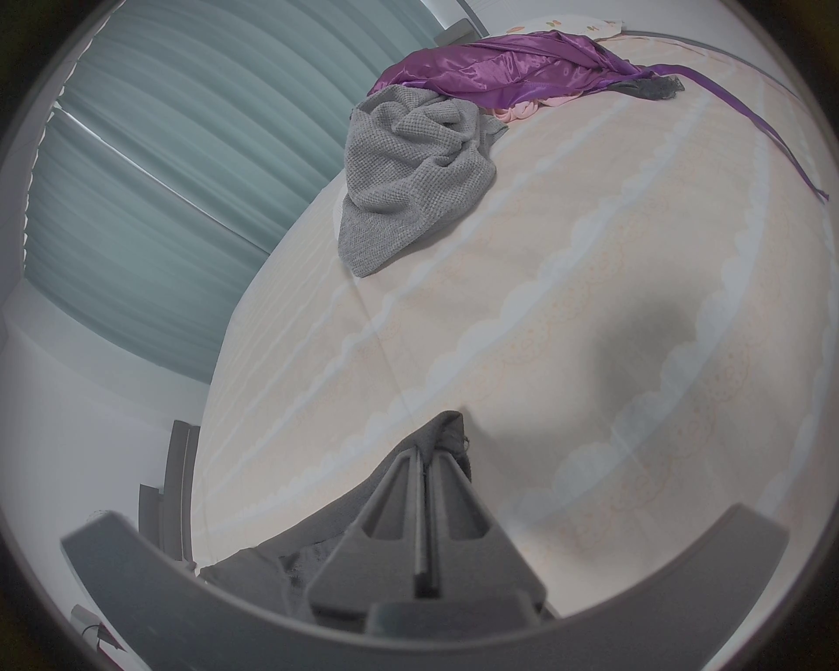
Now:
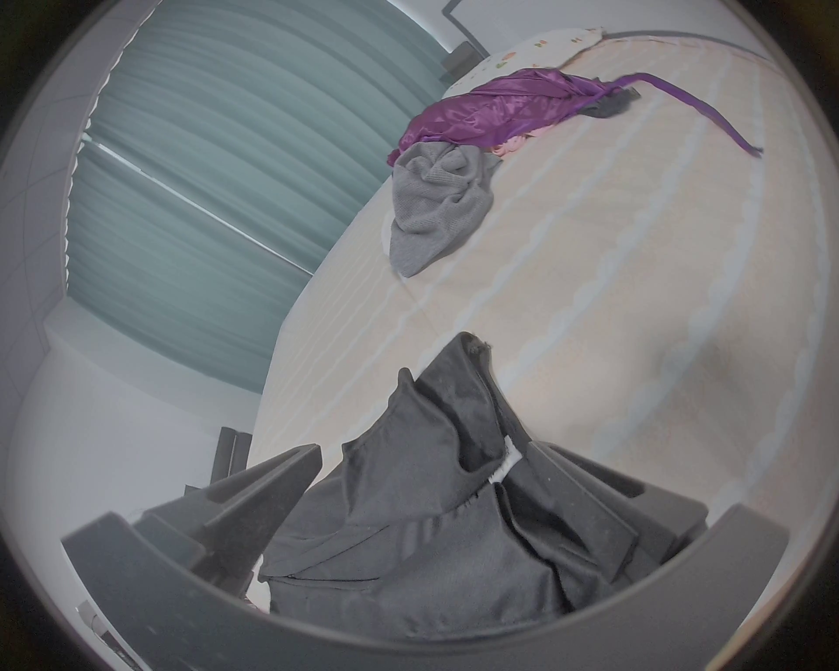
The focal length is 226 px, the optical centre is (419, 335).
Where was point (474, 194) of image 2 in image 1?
[471, 159]
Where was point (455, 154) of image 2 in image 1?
[446, 105]
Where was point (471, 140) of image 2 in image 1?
[468, 95]
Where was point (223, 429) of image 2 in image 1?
[176, 422]
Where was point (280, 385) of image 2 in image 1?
[221, 391]
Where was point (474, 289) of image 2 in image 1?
[467, 317]
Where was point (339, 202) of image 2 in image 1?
[303, 177]
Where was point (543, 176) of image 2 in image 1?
[576, 150]
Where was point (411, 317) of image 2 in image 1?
[359, 344]
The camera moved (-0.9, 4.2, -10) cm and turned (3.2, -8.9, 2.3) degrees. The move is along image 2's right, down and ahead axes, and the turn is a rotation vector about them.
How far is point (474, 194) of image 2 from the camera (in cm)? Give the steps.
Match in image 1: (471, 159)
Lens distortion: too large to triangulate
Depth ≈ 25.0 cm
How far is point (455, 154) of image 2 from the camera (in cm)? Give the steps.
Match in image 1: (446, 105)
Lens distortion: too large to triangulate
Depth ≈ 26.3 cm
